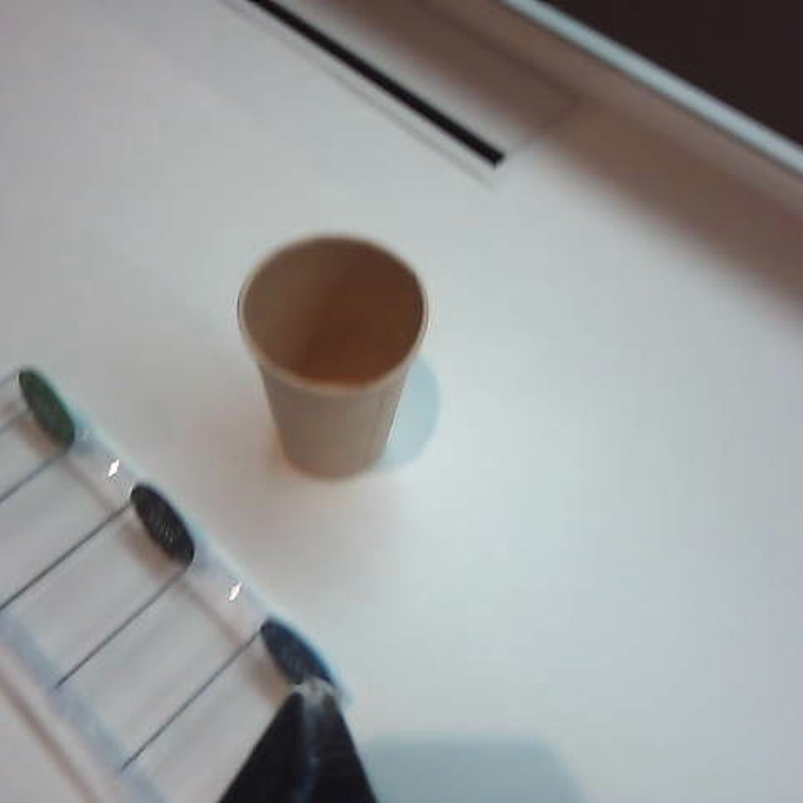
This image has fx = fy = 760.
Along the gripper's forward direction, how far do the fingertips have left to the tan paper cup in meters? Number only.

0.250

